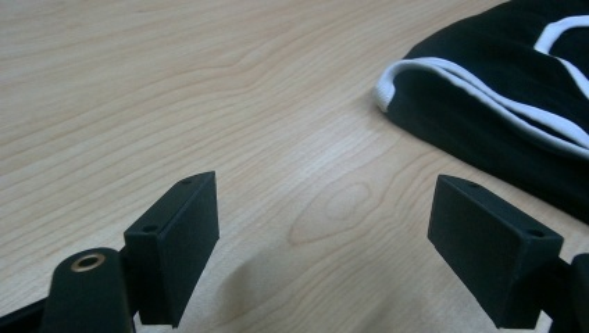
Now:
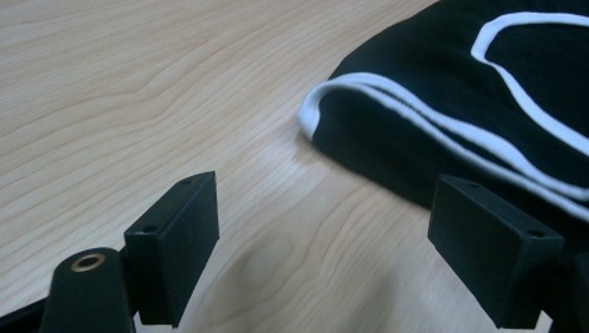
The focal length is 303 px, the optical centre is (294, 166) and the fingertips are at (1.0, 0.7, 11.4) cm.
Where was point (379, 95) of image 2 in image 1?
[449, 75]
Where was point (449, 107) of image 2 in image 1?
[514, 91]
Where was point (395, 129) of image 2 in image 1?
[462, 105]
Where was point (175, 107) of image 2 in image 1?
[264, 79]
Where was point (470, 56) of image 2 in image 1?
[534, 50]
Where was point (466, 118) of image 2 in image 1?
[530, 102]
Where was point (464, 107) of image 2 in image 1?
[529, 92]
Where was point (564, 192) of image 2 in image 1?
out of view
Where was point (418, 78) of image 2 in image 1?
[485, 65]
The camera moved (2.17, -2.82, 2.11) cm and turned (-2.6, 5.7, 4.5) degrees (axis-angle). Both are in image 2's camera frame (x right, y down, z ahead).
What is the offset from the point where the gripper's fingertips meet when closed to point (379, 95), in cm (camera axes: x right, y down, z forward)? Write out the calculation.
Match in image 1: (449, 75)
Lens distortion: small
Without the rotation = (449, 75) rotated by (2.6, -5.7, -4.5) degrees = (407, 54)
Parallax in y = 54 - 95 = -41 px
Pixels from centre = 54 - 166 = -112 px
Depth = (focal length · move down - pixels from centre · move ahead) / parallax = (303 · (-2.82) - (-112) · 2.11) / (-41) = (-854.46 - (-236.32)) / (-41) = -618.14 / (-41) = 15.1 cm
Right of the camera = (x - centre x) · depth / focal length = (379 - 294) · 15.1 / 303 = 4.2 cm
Down from the camera = (y - centre y) · depth / focal length = (95 - 166) · 15.1 / 303 = -3.5 cm
From the fingertips = (right, down, depth) - fingertips = (4.2, -3.5, 15.1) - (1.0, 0.7, 11.4) = (3.2, -4.2, 3.7) cm
Between the fingers? no
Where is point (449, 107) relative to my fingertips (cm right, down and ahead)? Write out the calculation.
Match in image 1: (514, 91)
Lens distortion: small
Without the rotation = (514, 91) rotated by (2.6, -5.7, -4.5) degrees = (467, 66)
Parallax in y = 66 - 107 = -41 px
Pixels from centre = 66 - 166 = -100 px
Depth = (focal length · move down - pixels from centre · move ahead) / parallax = (303 · (-2.82) - (-100) · 2.11) / (-41) = (-854.46 - (-211)) / (-41) = -643.46 / (-41) = 15.7 cm
Right of the camera = (x - centre x) · depth / focal length = (449 - 294) · 15.7 / 303 = 8.0 cm
Down from the camera = (y - centre y) · depth / focal length = (107 - 166) · 15.7 / 303 = -3.1 cm
From the fingertips = (right, down, depth) - fingertips = (8.0, -3.1, 15.7) - (1.0, 0.7, 11.4) = (7.0, -3.8, 4.3) cm
Between the fingers? no
